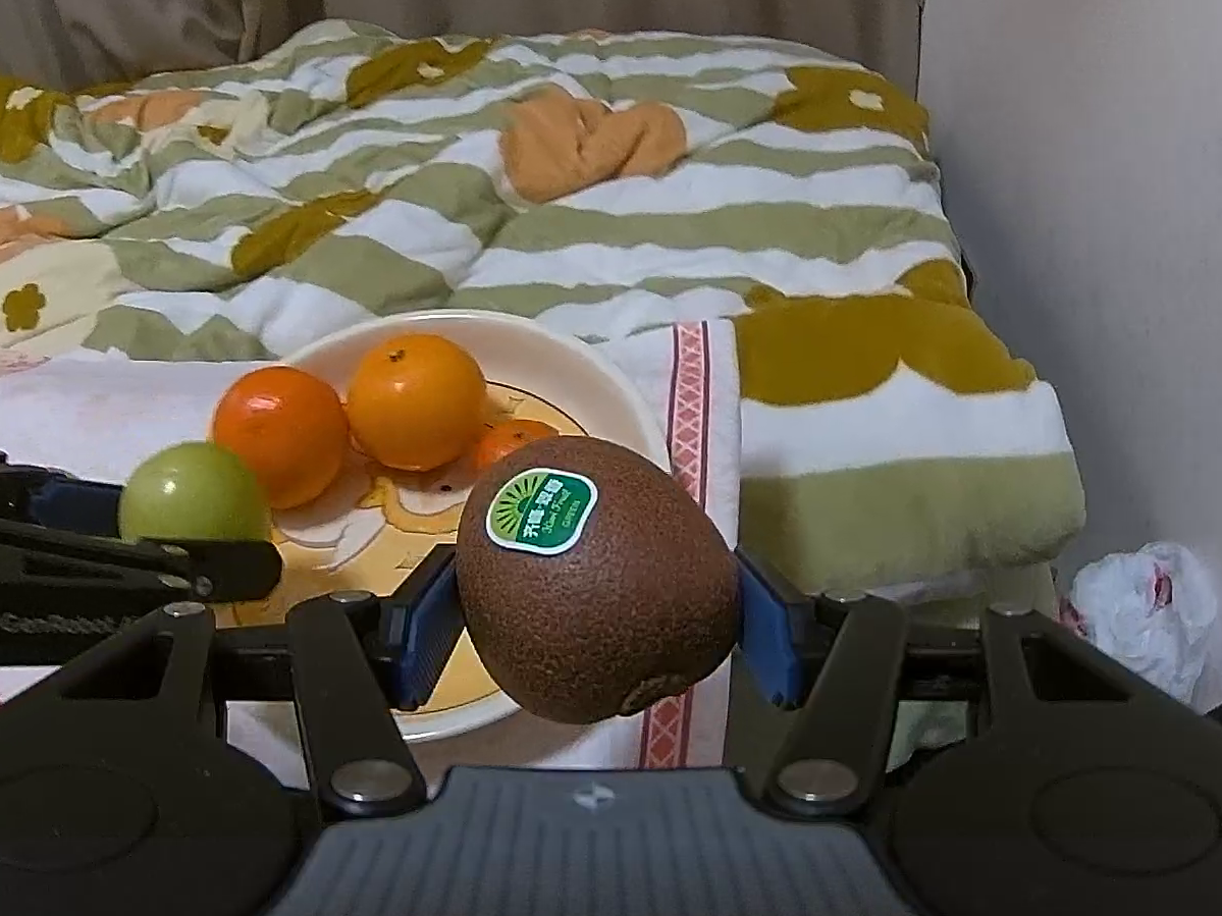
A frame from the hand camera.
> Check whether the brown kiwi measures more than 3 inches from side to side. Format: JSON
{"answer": false}
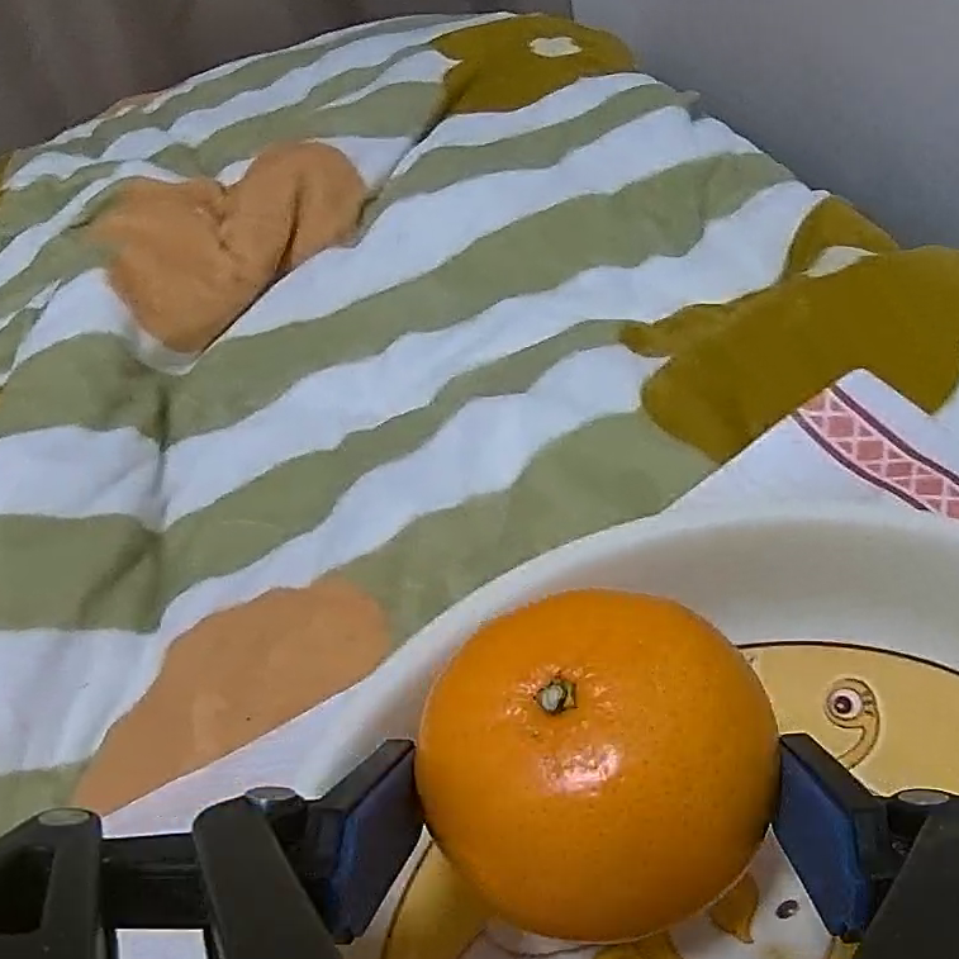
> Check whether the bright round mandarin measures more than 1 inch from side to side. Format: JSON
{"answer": true}
